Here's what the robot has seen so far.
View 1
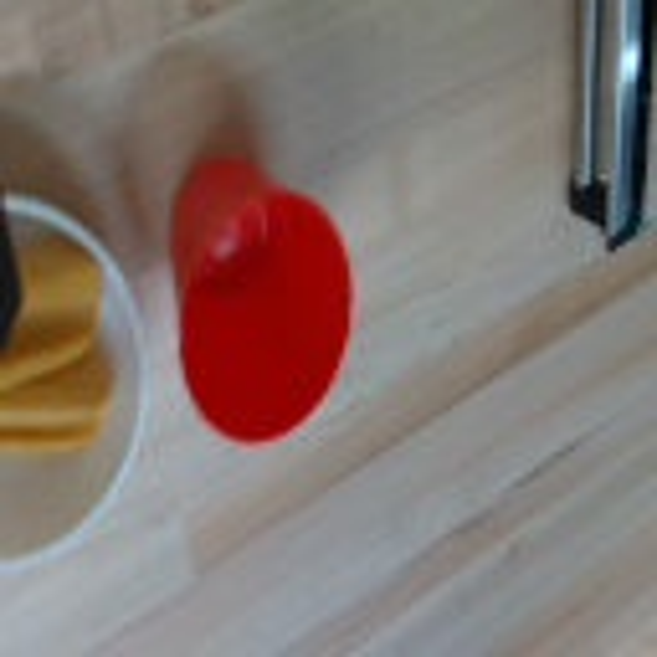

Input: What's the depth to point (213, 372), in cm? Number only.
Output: 28.7
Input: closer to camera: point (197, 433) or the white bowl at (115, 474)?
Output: white bowl at (115, 474)
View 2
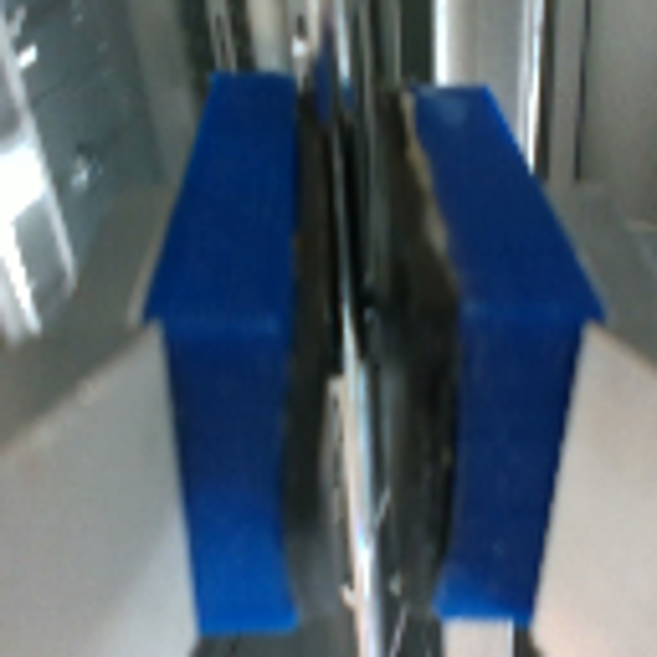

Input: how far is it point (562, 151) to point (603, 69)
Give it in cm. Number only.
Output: 3.0
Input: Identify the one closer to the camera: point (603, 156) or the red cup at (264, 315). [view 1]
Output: red cup at (264, 315)
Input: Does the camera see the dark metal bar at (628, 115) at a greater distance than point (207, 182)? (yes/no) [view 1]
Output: yes
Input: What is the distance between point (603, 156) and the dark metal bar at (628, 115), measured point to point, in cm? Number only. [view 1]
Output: 3.5
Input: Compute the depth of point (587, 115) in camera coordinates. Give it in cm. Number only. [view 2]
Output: 28.9
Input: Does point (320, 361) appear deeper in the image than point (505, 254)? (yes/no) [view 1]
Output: no
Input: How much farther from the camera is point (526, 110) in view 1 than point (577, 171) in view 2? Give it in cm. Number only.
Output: 6.6
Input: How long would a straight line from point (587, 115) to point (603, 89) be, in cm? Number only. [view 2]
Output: 1.0
